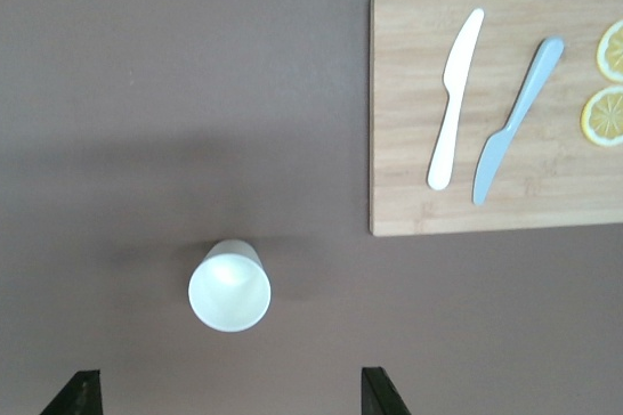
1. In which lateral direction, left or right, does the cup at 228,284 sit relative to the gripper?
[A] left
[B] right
A
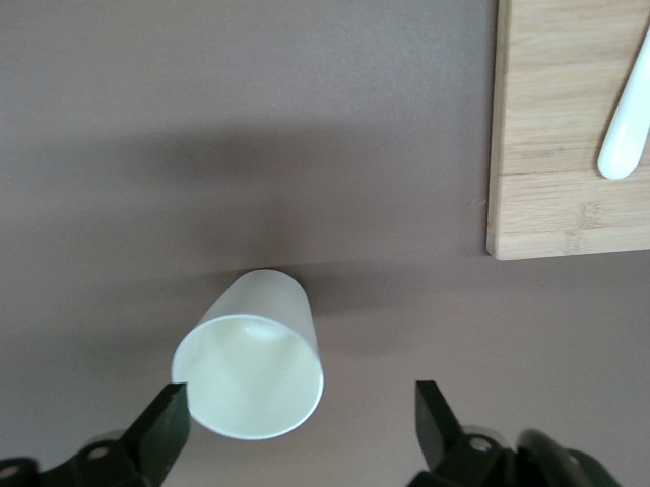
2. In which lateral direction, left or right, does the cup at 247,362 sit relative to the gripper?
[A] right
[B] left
B
